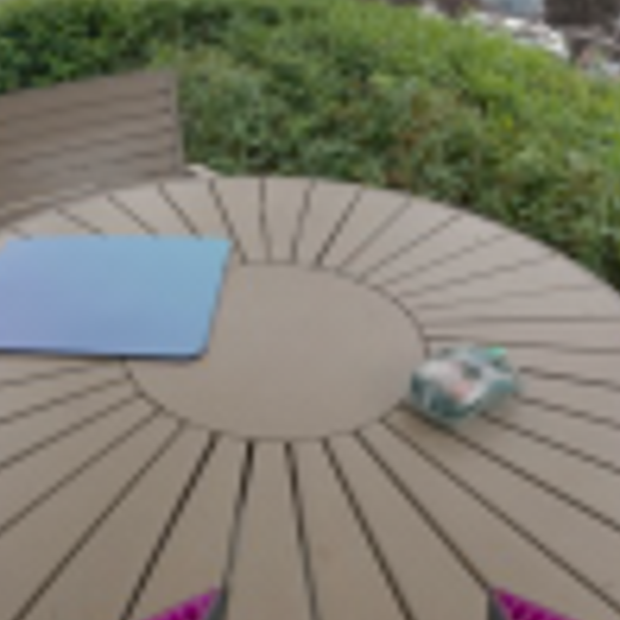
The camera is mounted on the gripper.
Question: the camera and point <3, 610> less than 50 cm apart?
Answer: Yes

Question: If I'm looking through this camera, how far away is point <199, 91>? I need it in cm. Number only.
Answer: 254.5

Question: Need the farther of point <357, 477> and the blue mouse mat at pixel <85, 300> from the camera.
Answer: blue mouse mat at pixel <85, 300>

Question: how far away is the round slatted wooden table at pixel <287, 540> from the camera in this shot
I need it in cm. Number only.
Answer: 27.9

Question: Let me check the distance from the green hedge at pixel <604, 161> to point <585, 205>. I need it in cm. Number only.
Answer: 18.9

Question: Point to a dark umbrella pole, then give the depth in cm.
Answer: Can't see any dark umbrella pole

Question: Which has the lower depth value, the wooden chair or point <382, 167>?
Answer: wooden chair

